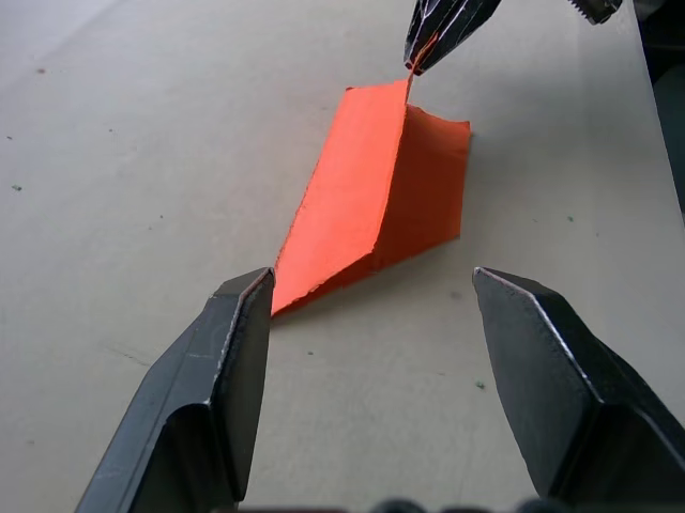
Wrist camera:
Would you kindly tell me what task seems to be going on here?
It looks like an orange folded sheet is being handled or folded with two grippers.

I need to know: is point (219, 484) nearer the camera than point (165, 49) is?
yes

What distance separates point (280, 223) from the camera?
17.9 cm

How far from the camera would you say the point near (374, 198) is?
17.4 cm

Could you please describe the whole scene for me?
An orange piece of folded paper or thin card stands on a pale grey surface scattered with small dark specks. Two black gripper fingers reach in from the lower left and lower right, open and not touching it. At the top, the dark tip of another tool meets the upper edge of the orange piece.

